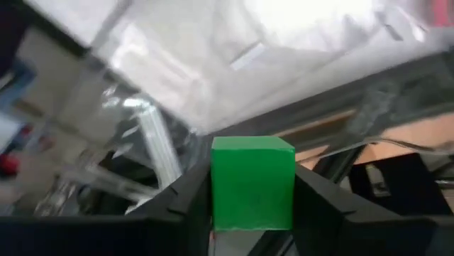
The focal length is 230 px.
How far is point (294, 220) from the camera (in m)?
0.086
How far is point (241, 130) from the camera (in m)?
0.300
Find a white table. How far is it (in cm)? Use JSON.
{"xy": [284, 43], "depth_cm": 20.4}
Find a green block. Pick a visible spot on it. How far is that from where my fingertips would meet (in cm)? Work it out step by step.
Where the fingertips would meet: pixel (248, 167), depth ≈ 10.9 cm
Green block: pixel (252, 183), depth ≈ 8.1 cm
Ahead = object depth - fingertip depth = 8.1 - 10.9 = -2.8 cm
Right of the fingertips ≈ -0.1 cm
Down from the fingertips ≈ 0.1 cm
Straight-line distance = √(ahead² + right² + down²) = √((-2.8)² + (-0.1)² + 0.1²) = 2.8 cm
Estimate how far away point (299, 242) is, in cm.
8.6
